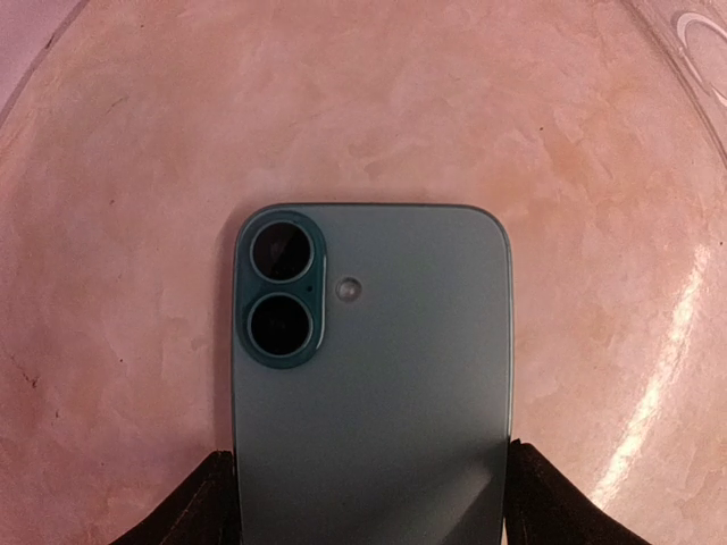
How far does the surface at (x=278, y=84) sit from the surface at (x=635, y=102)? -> about 0.123 m
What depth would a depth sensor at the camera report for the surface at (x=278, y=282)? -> about 0.096 m
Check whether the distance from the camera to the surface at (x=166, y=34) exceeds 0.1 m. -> yes
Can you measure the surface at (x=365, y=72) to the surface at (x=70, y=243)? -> about 0.114 m
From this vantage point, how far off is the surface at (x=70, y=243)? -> about 0.112 m
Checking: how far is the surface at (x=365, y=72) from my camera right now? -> about 0.115 m
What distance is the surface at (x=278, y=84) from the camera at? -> about 0.115 m
